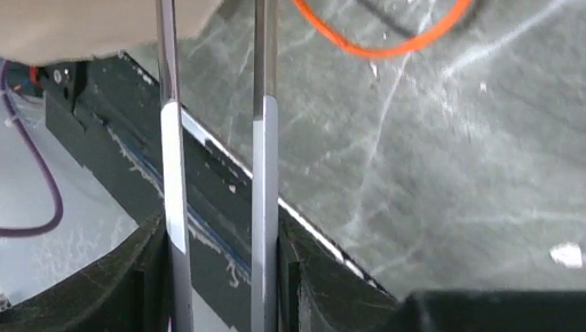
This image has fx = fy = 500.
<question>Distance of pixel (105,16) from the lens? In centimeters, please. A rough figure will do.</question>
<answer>22 cm</answer>
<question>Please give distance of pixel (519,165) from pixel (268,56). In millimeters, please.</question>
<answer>112 mm</answer>
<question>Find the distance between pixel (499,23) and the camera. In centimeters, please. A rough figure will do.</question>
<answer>18 cm</answer>
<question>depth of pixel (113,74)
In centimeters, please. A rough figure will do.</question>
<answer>34 cm</answer>
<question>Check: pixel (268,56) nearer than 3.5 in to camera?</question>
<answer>no</answer>
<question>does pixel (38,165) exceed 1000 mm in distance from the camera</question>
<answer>no</answer>
